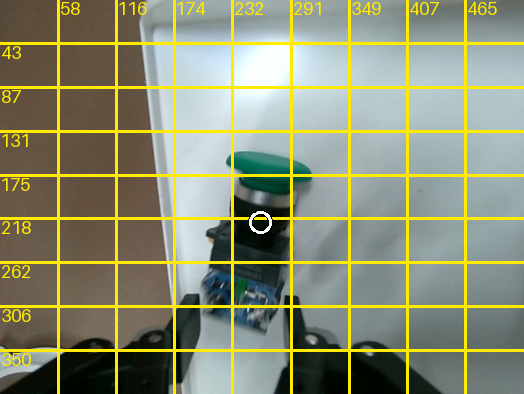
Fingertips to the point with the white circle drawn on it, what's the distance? about 2.1 inches
